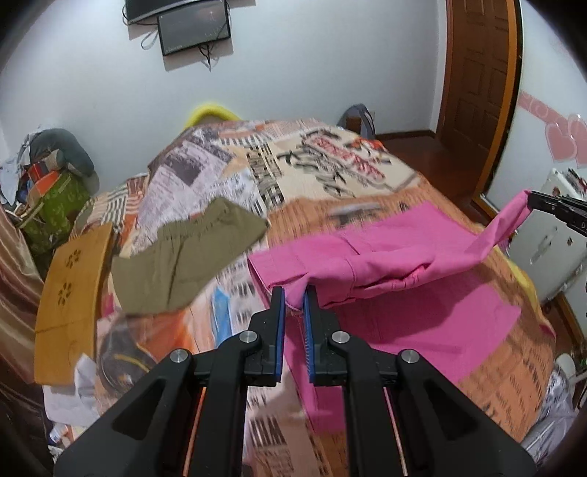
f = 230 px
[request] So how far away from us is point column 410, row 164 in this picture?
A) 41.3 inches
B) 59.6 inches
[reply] B
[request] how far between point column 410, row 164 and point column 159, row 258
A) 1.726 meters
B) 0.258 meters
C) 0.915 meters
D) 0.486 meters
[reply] A
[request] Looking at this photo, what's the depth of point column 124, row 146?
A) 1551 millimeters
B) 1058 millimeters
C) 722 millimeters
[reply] B
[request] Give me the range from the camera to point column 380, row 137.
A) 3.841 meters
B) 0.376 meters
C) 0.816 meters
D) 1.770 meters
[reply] D
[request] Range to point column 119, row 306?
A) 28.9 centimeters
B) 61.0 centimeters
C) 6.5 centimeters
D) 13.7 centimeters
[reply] A
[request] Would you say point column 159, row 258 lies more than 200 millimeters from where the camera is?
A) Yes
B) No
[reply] A
